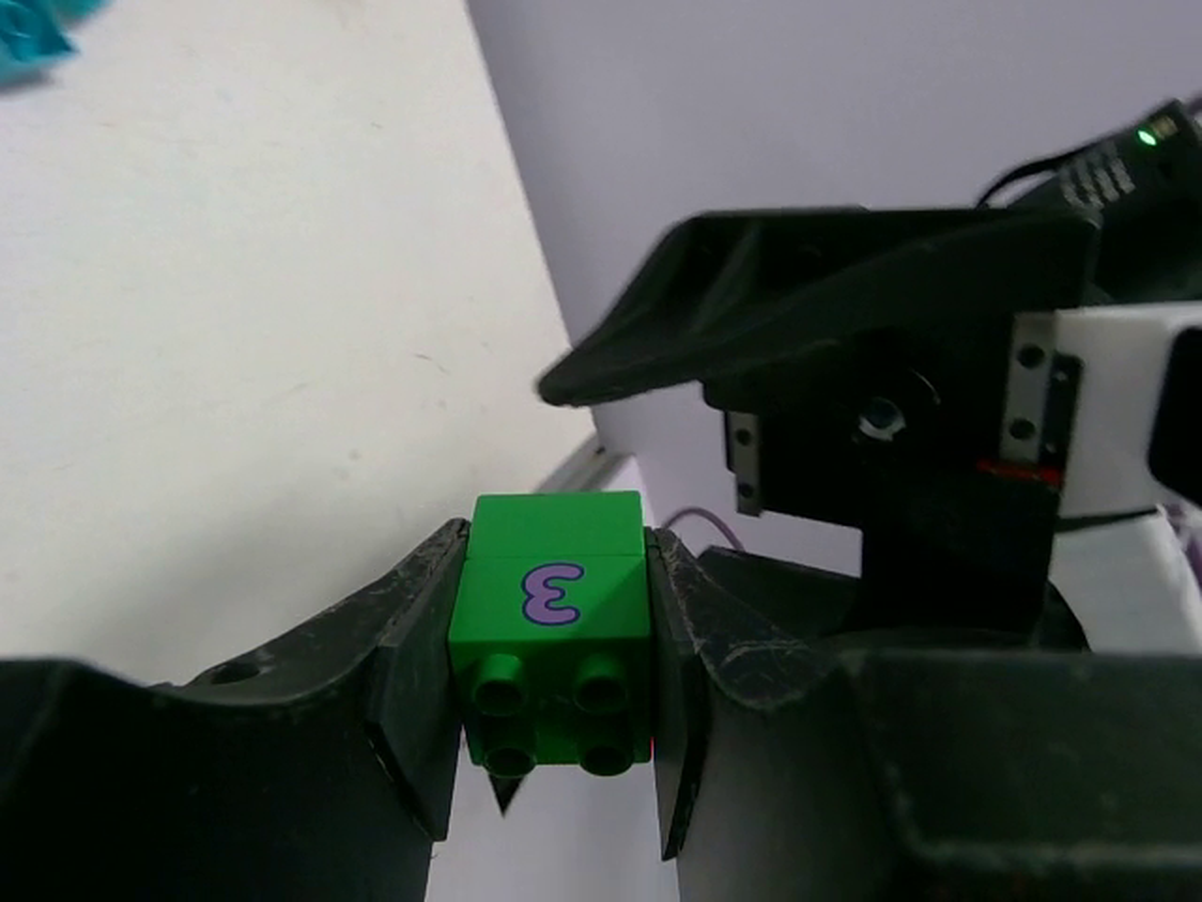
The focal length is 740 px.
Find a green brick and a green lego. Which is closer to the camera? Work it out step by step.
Green brick: at (598, 525), depth: about 13.4 cm
Green lego: at (549, 639), depth: about 11.2 cm
Depths: 11.2 < 13.4
Closer: green lego
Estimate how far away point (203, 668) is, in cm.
33.8
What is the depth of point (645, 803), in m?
0.74
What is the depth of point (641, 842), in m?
0.72
